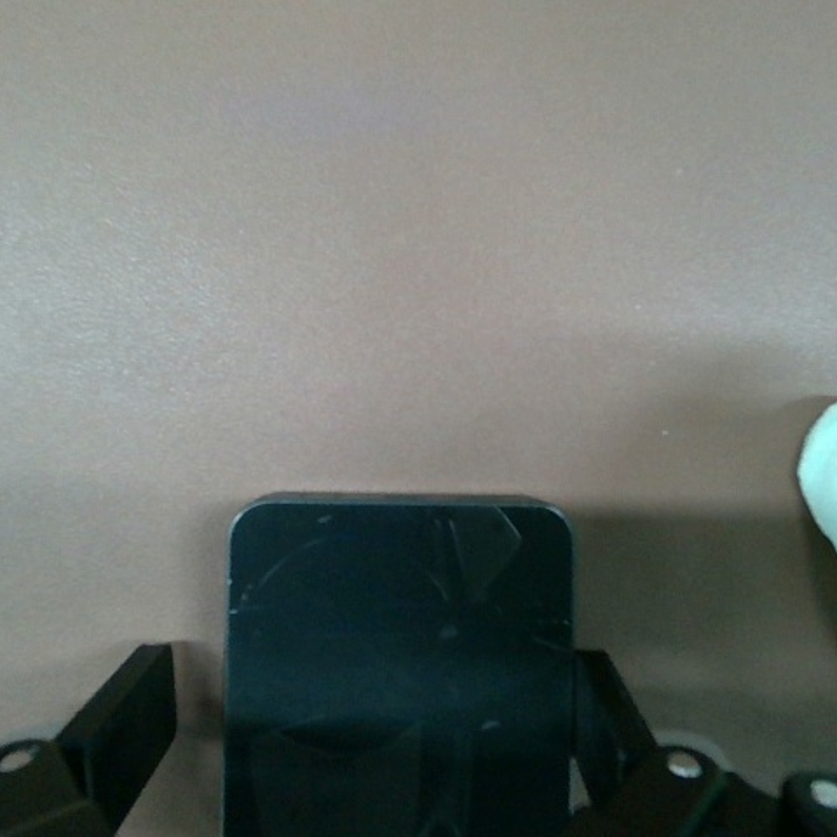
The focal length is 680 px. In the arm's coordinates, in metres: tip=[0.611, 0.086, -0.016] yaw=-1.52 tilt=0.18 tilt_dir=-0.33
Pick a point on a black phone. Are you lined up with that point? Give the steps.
Black phone: pixel (400, 647)
Going straight down, the gripper lands at: (378, 666)
Gap right in the picture ≈ 0.005 m
Gap up in the picture ≈ 0.014 m
Picture right, in the arm's axes = (cos(yaw), sin(yaw)) = (cos(-1.52), sin(-1.52)) = (0.051, -0.999)
Picture up, in the arm's axes = (-sin(yaw), cos(yaw)) = (0.999, 0.051)
Move = gap right × picture right + gap up × picture up = 0.005 × (0.051, -0.999) + 0.014 × (0.999, 0.051) = (0.014, -0.004) m
Target = tip + move = (0.611, 0.086) + (0.014, -0.004) = (0.625, 0.082) m
Length of the move = √(0.014² + (-0.004)²) = 0.015 m
Lined up (within 0.02 m)? 0.015 < 0.02, so yes
